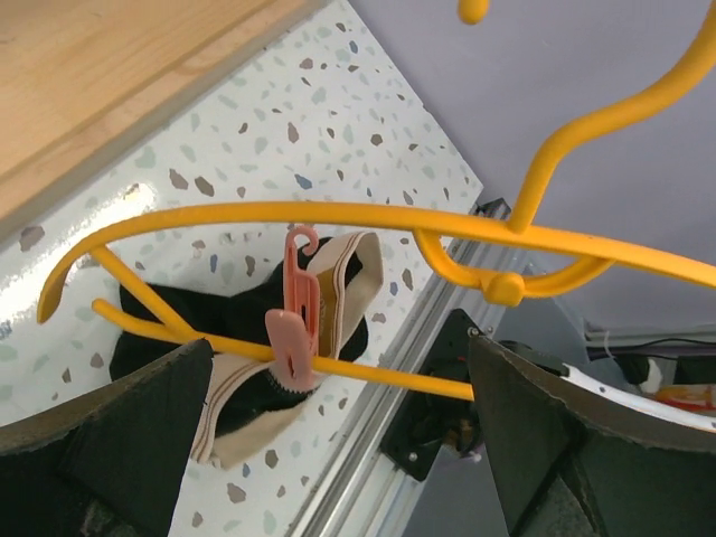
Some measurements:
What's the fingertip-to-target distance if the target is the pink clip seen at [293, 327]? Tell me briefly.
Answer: Around 2.8cm to the pink clip seen at [293, 327].
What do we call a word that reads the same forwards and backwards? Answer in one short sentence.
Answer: It is called a palindrome.
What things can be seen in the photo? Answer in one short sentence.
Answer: A yellow hanger, a pink clip, a black and beige cloth, a speckled tabletop and a piece of wood are in view.
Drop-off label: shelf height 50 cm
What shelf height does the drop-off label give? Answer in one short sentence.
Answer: The label gives a shelf height of 50 cm.
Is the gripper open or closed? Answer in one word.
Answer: Open
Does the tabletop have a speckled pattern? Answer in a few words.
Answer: Yes, it is speckled.
